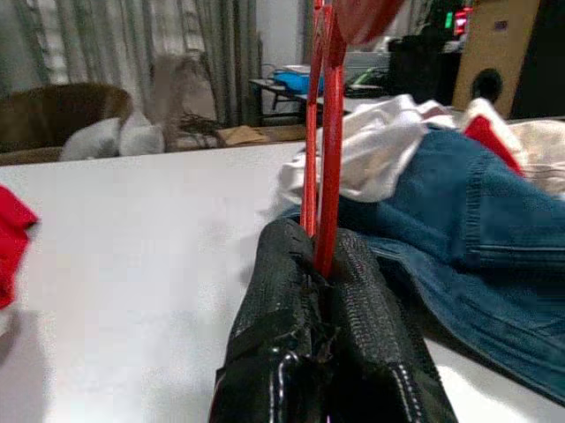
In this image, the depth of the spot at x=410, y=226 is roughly 28 cm.
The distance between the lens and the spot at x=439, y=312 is 25 cm.
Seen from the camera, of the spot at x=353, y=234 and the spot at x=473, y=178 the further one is the spot at x=473, y=178.
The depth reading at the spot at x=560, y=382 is 22 cm.
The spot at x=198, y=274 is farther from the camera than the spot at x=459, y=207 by 6 cm.
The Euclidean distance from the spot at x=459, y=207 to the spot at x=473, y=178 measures 3 cm.
